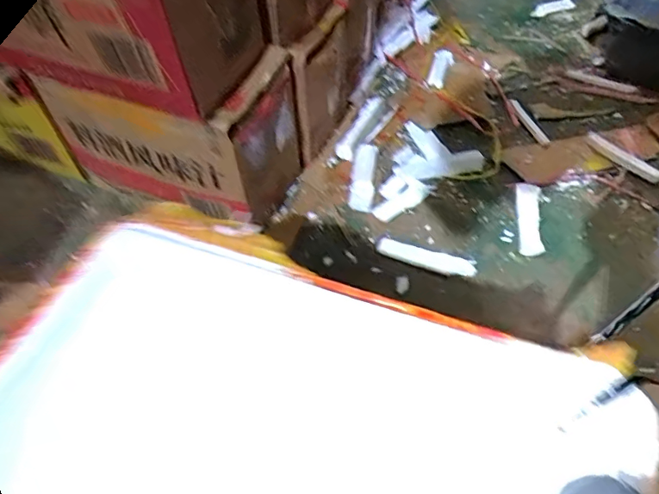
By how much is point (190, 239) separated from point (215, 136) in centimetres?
24.2

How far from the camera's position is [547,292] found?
0.715 meters

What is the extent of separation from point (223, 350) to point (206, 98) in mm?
345

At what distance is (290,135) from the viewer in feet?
2.547

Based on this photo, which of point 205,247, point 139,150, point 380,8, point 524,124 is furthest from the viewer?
point 380,8

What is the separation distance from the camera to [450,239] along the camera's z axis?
779 mm

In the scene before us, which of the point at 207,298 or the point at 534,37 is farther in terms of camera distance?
the point at 534,37

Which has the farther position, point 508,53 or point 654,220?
point 508,53

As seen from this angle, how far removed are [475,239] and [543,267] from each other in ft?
0.335

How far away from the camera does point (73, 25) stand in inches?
20.49

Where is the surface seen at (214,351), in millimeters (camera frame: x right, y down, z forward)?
(-101, 92, 452)

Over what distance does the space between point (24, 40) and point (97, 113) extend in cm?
10.7

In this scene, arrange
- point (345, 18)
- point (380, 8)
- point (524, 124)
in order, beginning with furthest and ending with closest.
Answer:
point (380, 8) → point (524, 124) → point (345, 18)

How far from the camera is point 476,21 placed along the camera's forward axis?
1.118 m

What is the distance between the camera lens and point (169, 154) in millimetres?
650

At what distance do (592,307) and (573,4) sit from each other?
0.812m

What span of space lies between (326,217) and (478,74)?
464mm

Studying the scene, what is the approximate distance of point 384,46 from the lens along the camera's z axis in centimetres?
102.4

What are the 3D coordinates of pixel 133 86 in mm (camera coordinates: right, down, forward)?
(-215, -177, 564)

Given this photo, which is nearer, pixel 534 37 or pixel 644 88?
pixel 644 88

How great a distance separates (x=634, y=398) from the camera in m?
0.329

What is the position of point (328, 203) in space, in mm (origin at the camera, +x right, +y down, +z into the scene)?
(-1, -69, 814)

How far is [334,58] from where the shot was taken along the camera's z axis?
78.5 cm
